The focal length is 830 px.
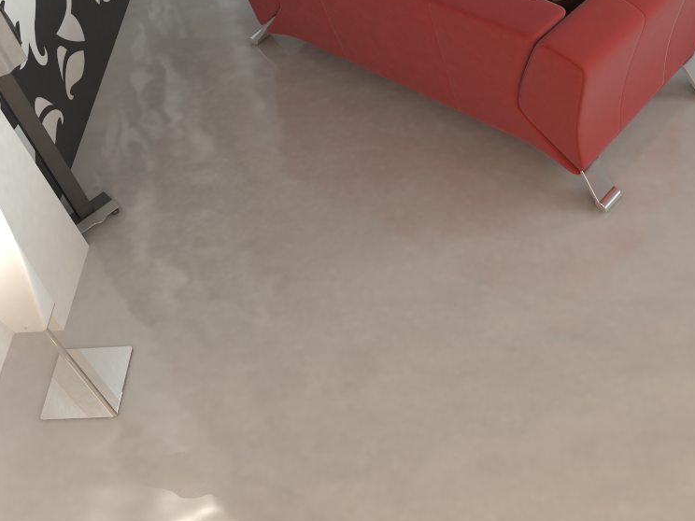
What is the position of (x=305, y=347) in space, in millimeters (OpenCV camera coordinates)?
(-142, 299, 2836)

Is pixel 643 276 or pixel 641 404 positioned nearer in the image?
pixel 641 404

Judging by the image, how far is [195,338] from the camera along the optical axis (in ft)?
9.64

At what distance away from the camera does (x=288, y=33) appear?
367cm

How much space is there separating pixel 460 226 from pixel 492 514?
1.09 metres

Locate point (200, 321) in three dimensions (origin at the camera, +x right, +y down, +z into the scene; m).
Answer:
(-0.53, 0.22, 2.98)

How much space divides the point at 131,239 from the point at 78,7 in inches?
48.8

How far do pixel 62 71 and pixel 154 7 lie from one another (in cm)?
89

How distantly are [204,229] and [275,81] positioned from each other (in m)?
0.88

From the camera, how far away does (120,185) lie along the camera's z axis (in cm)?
350

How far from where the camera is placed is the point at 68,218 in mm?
3155

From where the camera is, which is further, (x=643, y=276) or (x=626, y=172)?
(x=626, y=172)

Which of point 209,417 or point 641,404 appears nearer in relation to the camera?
point 641,404

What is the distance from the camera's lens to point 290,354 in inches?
111

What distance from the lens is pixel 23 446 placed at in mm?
2779

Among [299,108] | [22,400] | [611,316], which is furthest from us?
[299,108]

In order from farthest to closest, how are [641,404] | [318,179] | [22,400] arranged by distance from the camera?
1. [318,179]
2. [22,400]
3. [641,404]

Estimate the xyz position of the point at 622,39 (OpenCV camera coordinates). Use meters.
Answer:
(0.84, -0.68, 2.54)

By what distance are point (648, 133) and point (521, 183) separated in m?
0.54

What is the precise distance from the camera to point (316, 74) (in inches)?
147

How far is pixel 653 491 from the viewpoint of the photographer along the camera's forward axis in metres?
2.34

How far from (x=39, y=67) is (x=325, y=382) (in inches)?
71.7

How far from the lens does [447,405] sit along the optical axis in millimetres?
2613
